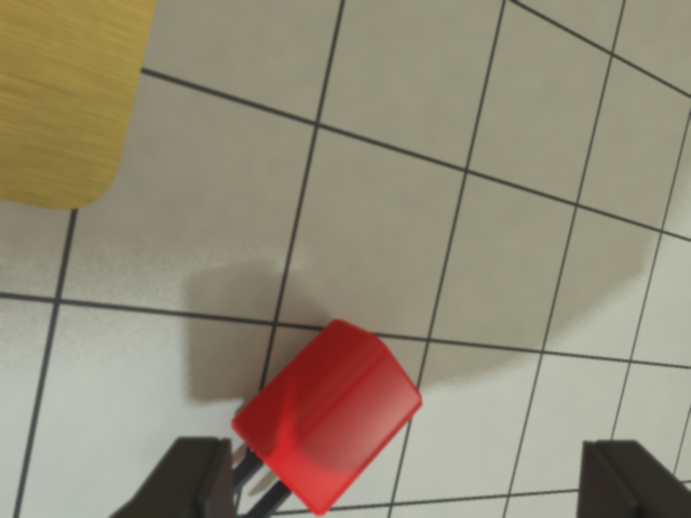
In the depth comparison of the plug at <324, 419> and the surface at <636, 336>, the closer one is the plug at <324, 419>.
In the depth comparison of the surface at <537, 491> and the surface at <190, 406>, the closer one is the surface at <190, 406>.
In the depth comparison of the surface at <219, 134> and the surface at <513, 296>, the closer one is the surface at <219, 134>.
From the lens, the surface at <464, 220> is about 20.0 centimeters away.
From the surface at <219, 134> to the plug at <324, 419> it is 7.4 centimeters.
